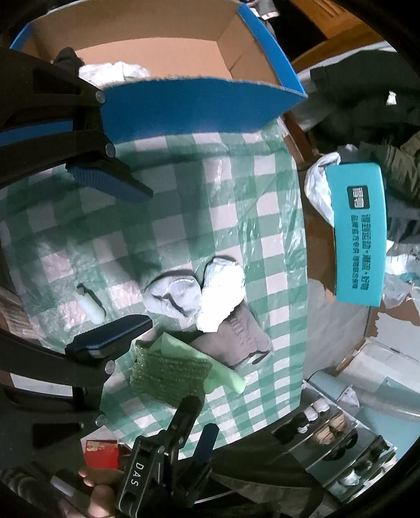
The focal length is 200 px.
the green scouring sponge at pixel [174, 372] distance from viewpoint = 7.9 in
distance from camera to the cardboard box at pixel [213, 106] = 5.6 in
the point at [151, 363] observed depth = 8.4 in
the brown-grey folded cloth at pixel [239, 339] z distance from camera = 9.0 in
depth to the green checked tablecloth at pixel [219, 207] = 9.1 in
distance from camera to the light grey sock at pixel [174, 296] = 8.0 in
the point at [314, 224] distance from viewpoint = 17.8 in
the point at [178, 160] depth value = 7.8 in
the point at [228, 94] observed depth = 4.8 in
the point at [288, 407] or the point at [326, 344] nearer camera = the point at [288, 407]
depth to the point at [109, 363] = 2.8 in
